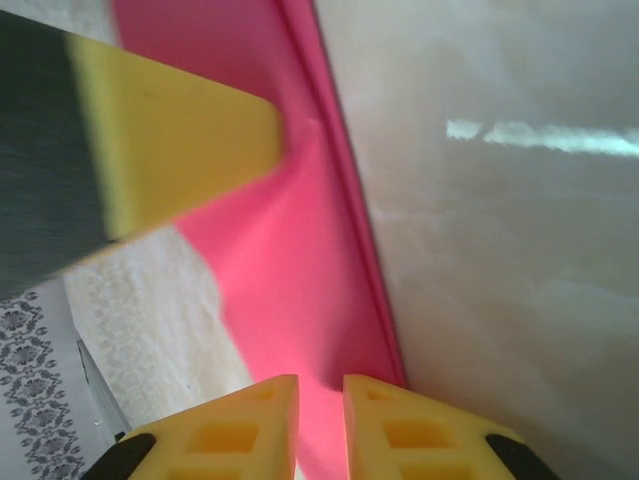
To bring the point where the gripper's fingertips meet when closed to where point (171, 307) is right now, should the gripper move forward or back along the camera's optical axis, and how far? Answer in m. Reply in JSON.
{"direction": "forward", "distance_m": 0.116}

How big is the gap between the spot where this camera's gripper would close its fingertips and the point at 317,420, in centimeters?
2.1

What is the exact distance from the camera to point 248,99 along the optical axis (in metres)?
0.08

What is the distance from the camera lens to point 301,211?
0.10 m

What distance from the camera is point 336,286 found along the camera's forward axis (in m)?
0.09

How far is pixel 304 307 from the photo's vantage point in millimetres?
101

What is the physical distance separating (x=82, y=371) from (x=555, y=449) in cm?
71.3

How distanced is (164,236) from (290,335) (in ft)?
0.37

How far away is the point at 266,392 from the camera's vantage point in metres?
0.08

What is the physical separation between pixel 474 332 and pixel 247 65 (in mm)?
83

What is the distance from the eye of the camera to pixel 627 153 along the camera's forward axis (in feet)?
0.17

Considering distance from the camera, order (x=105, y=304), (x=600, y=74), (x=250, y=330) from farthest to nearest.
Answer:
(x=105, y=304) → (x=250, y=330) → (x=600, y=74)

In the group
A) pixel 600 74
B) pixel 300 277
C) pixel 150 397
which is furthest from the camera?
pixel 150 397

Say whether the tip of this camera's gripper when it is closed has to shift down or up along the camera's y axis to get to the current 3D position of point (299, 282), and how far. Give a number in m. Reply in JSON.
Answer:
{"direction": "up", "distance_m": 0.026}

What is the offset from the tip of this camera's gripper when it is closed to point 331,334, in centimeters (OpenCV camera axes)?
(0.2, -1.3, 0.3)

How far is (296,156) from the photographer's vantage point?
0.309 ft

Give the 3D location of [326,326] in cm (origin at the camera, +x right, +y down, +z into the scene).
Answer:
(0.2, 2.0, 9.6)

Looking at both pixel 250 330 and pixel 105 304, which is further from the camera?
pixel 105 304

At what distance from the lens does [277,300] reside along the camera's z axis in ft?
0.36

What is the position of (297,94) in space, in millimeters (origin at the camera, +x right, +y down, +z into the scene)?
(-5, -34, 89)

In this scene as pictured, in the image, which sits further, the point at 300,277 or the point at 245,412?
the point at 300,277

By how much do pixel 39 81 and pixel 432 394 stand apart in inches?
3.53

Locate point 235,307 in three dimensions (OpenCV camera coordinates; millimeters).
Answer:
(-28, 21, 129)

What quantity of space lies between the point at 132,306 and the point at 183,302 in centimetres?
10.6

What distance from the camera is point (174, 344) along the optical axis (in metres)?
0.22

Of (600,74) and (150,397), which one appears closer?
(600,74)

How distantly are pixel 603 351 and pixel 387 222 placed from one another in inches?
1.72
